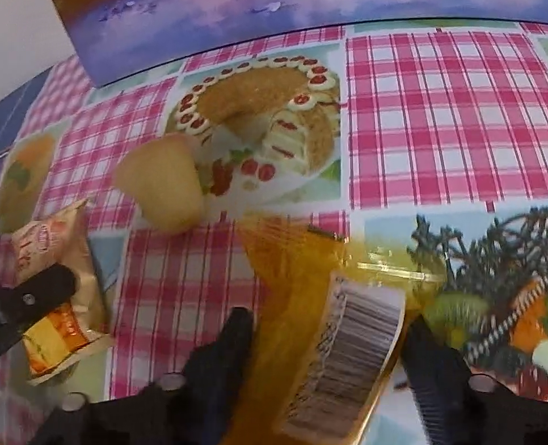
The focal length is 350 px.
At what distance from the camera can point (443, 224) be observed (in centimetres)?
13.0

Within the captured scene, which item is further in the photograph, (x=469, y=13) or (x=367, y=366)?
(x=469, y=13)

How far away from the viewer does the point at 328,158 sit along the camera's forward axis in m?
0.16

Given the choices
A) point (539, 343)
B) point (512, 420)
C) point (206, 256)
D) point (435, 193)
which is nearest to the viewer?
point (512, 420)

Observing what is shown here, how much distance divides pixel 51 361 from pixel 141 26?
23.5cm

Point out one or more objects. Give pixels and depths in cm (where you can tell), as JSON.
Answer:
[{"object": "yellow transparent snack packet", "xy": [333, 334]}, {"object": "Swiss roll packet", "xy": [78, 251], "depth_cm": 17.6}]

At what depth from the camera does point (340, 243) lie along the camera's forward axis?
139 millimetres

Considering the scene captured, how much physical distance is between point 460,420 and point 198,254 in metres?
0.13

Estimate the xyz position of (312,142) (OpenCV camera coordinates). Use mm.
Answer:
(18, -40, 168)

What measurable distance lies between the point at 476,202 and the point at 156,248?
155 millimetres

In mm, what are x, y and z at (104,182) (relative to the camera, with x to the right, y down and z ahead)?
(-115, -26, 215)

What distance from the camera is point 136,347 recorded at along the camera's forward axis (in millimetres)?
156

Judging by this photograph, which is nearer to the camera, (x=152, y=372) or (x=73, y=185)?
(x=152, y=372)

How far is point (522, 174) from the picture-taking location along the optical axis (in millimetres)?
125

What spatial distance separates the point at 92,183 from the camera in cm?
22.0

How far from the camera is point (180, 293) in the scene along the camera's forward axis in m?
0.16

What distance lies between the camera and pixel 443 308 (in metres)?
0.12

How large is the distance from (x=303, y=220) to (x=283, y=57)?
0.12 meters
